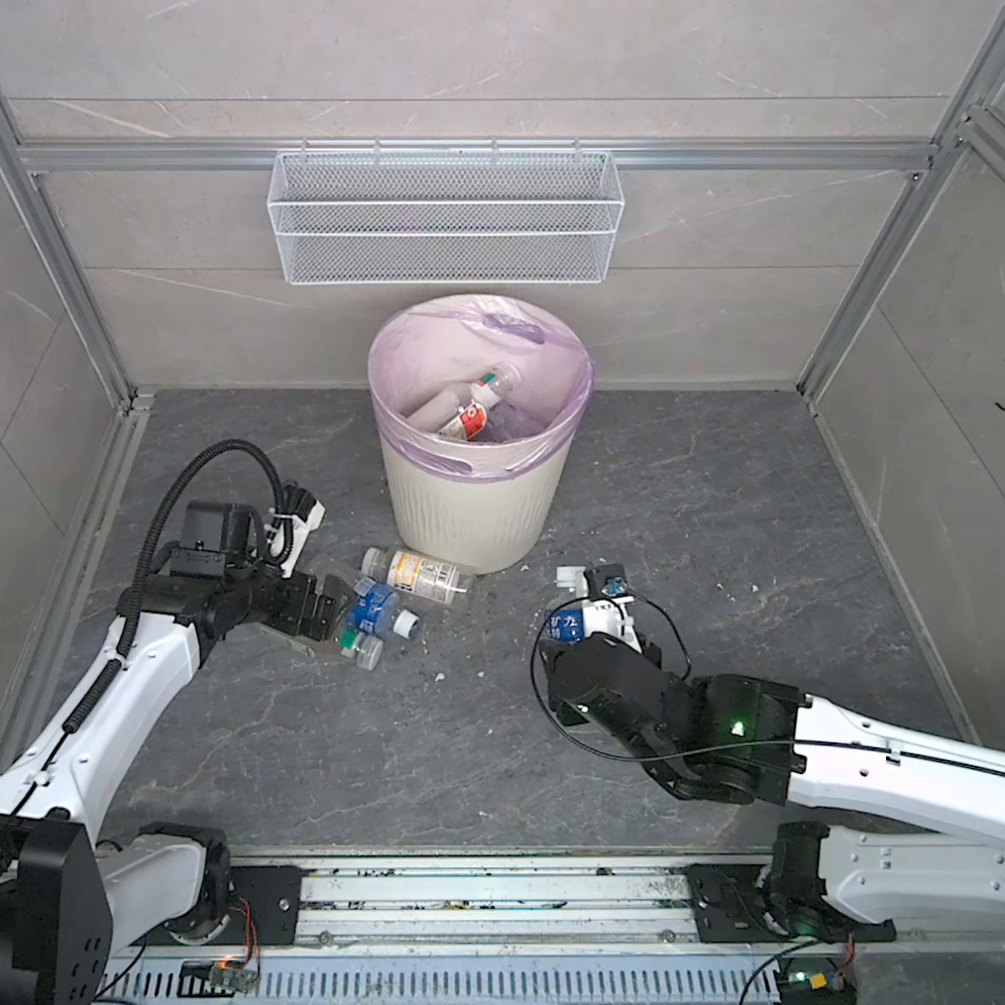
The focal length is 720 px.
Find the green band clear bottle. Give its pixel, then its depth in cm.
(367, 652), 88.5 cm
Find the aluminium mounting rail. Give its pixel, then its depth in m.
(601, 902), 0.765 m
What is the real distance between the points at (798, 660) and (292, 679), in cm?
64.7
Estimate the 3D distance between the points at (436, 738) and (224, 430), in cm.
59.9
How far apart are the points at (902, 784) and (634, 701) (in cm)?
17.2
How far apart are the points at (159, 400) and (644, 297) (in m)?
0.817
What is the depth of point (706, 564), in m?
1.021
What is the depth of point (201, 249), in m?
1.058
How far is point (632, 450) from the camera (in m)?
1.153
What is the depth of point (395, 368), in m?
0.929
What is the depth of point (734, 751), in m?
0.503
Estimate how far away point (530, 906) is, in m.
0.761
